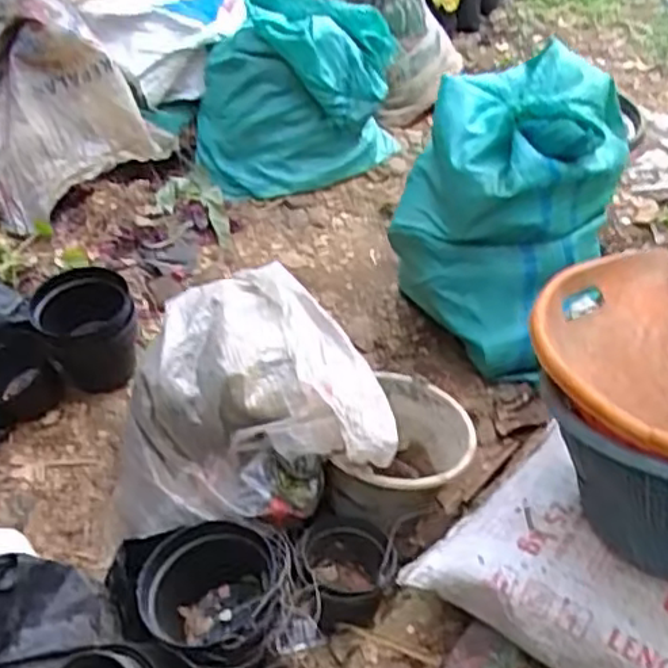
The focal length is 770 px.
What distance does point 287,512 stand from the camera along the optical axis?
43.21 inches

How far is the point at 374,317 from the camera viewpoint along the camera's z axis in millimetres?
1636

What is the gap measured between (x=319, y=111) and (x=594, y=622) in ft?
4.334

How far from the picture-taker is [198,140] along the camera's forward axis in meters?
2.020

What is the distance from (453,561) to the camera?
37.26 inches

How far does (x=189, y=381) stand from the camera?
45.97 inches

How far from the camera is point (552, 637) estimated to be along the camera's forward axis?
88.4cm

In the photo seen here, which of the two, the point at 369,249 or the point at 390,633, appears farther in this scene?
the point at 369,249

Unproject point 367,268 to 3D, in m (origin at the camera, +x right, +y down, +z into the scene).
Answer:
(0.075, -0.144, 1.709)

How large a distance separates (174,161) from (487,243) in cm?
91.7

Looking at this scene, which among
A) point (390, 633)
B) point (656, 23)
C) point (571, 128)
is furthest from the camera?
point (656, 23)

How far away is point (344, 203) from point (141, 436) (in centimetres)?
82.3

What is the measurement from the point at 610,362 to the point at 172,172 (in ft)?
4.162

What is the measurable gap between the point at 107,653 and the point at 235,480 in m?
0.285

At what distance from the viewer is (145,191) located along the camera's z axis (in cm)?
185.1

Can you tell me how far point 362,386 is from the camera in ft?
3.560

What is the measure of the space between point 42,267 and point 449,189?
0.945 meters

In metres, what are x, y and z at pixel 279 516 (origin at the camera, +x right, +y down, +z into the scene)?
(-0.077, 0.259, 1.098)

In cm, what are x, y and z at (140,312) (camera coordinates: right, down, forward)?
(-40.8, -4.6, 161.9)

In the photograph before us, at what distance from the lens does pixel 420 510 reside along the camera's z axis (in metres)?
1.117

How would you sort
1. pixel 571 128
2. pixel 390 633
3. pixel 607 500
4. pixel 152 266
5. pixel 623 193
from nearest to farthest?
1. pixel 607 500
2. pixel 390 633
3. pixel 571 128
4. pixel 152 266
5. pixel 623 193

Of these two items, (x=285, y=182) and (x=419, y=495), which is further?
(x=285, y=182)

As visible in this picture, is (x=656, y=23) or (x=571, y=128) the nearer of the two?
(x=571, y=128)
